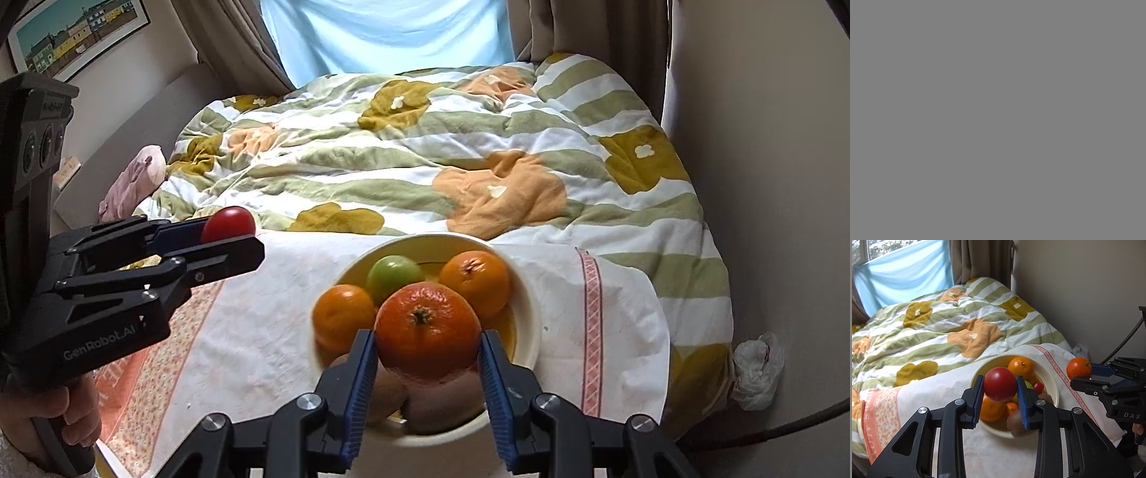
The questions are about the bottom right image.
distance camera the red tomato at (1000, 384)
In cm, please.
10.0
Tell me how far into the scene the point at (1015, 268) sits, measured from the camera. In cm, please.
98.6
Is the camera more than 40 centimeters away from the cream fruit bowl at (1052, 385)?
no
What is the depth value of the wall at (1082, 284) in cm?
52.2
